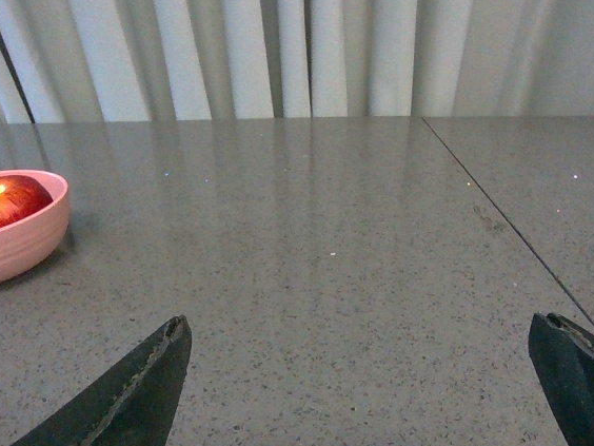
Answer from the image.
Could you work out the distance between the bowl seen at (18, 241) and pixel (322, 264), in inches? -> 8.6
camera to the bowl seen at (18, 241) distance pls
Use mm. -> 296
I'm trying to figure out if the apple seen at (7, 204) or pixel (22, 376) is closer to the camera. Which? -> pixel (22, 376)
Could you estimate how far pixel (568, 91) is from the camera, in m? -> 0.708
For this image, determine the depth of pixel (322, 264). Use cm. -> 33.4
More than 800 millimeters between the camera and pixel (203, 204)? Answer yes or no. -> no
